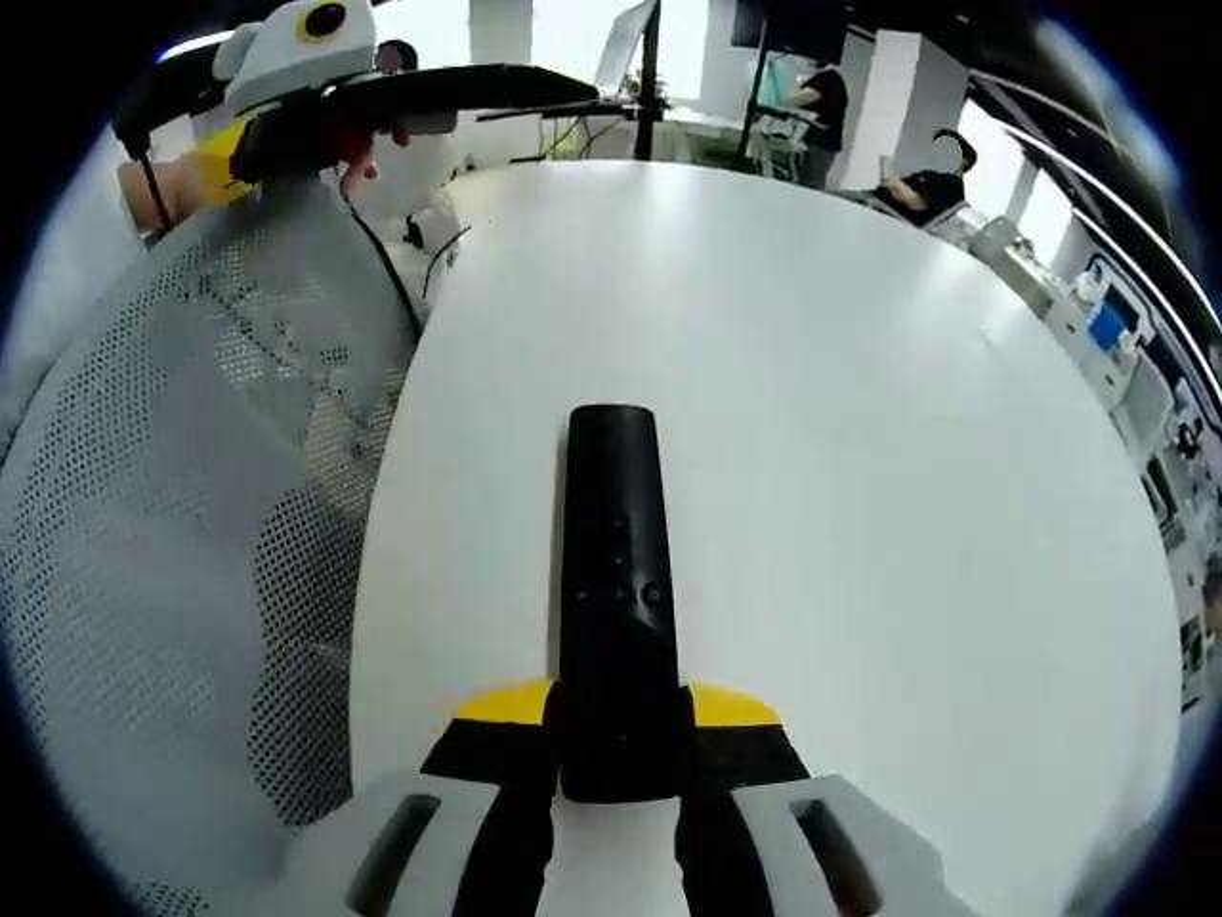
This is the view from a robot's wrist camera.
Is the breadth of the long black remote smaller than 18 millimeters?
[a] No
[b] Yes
a
